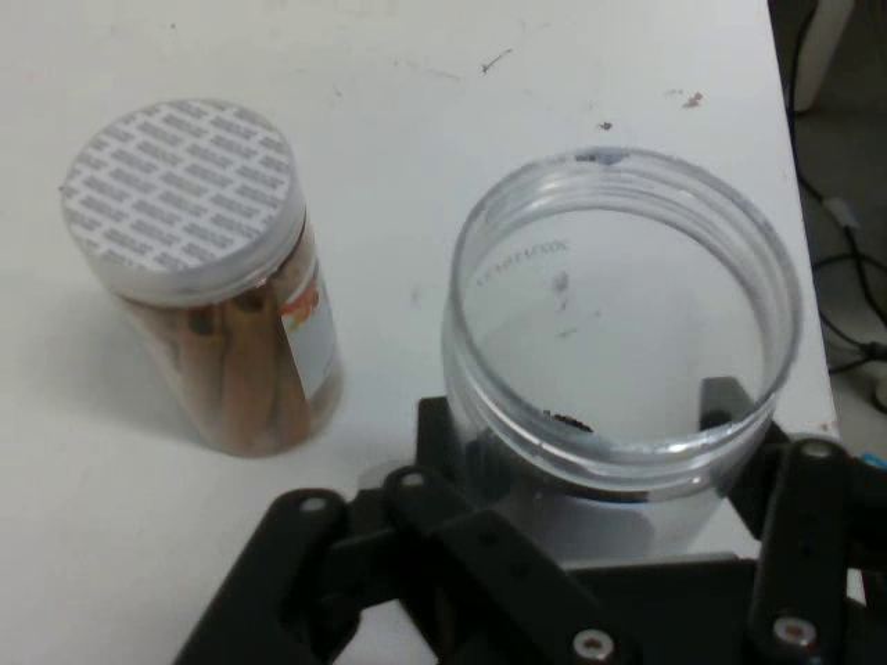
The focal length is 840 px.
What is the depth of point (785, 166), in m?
0.391
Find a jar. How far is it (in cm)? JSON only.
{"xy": [183, 201], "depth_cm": 22.8}
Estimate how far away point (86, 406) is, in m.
0.329
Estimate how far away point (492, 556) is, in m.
0.109
